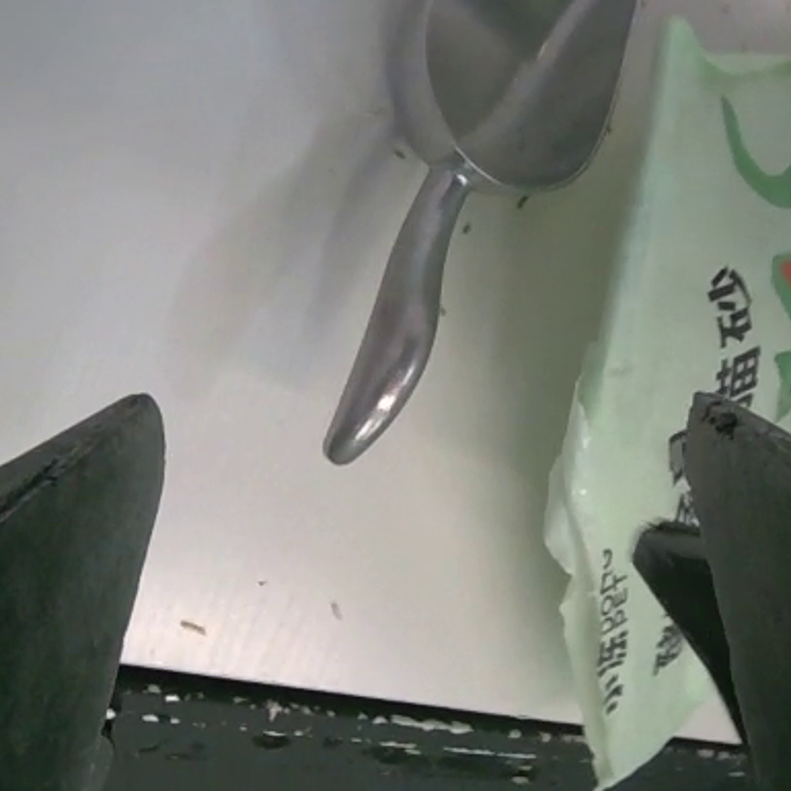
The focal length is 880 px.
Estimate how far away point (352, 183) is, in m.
0.290
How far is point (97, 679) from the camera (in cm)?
12.0
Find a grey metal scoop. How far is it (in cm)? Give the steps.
Location: (508, 46)
Opposite edges: (400, 122), (583, 167)
Span in the image = sqrt((583 - 400)^2 + (167 - 122)^2) = 188 px
True span ≈ 6.3 cm
Depth = focal length * true span / span in the image = 880 * 6.3 / 188 = 29.5 cm
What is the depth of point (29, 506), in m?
0.099
